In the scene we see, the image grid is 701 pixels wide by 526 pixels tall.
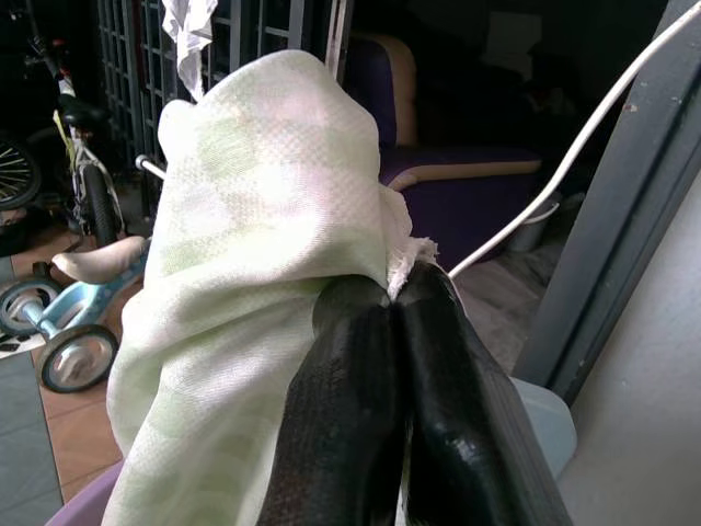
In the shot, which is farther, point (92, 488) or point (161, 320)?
point (92, 488)

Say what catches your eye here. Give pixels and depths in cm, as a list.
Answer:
- cloth (252, 219): 9.0 cm

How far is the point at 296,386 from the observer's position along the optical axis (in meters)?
0.064

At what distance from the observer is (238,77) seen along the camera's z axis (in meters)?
0.090

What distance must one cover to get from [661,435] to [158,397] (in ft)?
2.134

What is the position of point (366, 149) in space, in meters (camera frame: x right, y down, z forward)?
(0.003, -0.022, 0.091)

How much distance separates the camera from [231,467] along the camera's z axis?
4.39 inches

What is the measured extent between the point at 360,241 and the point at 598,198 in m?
0.496

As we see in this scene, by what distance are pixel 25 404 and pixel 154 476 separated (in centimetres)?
119.6

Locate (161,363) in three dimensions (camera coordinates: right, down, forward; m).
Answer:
(-0.045, 0.025, 0.104)

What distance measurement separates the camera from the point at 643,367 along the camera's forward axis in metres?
0.553

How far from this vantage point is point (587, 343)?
554mm

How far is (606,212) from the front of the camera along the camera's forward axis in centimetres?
48.9

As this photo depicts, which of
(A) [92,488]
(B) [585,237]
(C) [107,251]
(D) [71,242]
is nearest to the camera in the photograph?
(A) [92,488]

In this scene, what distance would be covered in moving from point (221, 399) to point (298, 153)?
0.057 metres

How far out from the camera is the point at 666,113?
42.6 cm

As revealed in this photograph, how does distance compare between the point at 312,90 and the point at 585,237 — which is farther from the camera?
the point at 585,237

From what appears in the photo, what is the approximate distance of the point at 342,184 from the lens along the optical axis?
3.32 inches
